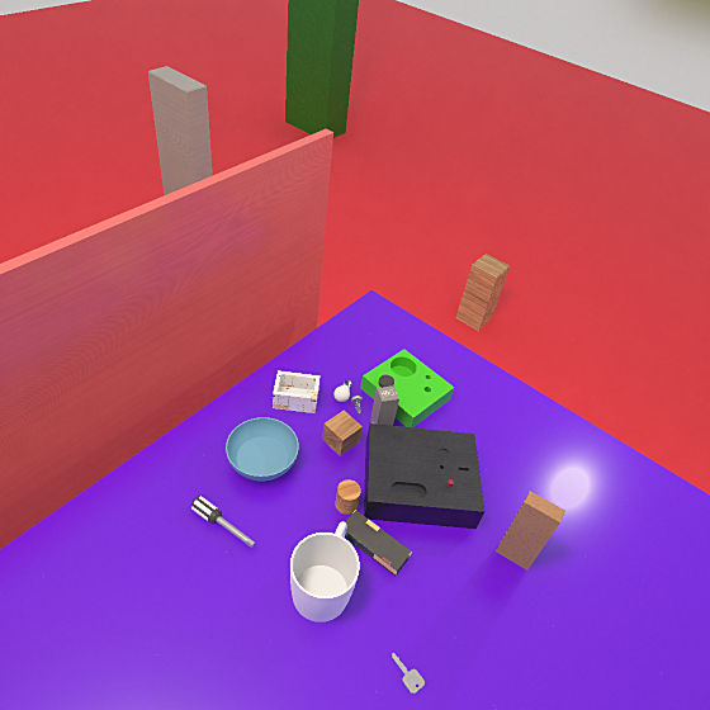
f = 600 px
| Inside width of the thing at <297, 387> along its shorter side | 41mm |
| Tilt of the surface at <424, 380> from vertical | 87 degrees |
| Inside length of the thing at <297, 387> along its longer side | 62mm |
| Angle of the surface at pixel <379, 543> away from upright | 90 degrees |
